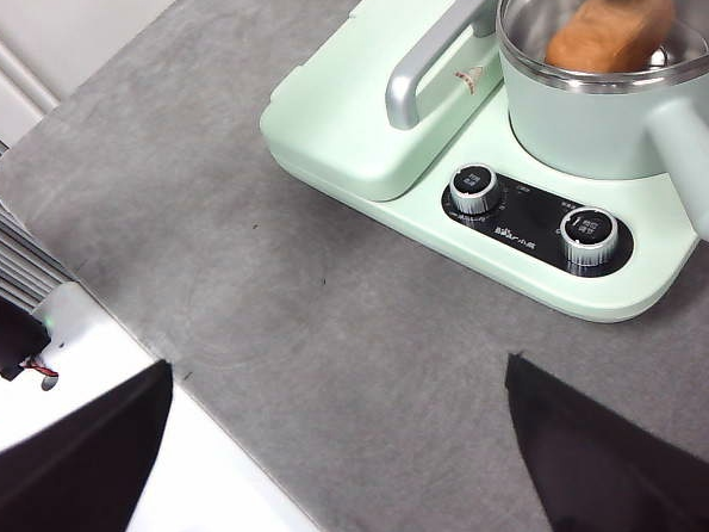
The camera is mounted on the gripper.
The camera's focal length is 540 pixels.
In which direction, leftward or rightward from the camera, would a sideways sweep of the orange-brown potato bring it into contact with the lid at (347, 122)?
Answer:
leftward
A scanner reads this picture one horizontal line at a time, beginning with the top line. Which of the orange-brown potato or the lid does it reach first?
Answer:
the orange-brown potato
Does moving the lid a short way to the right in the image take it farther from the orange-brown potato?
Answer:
no
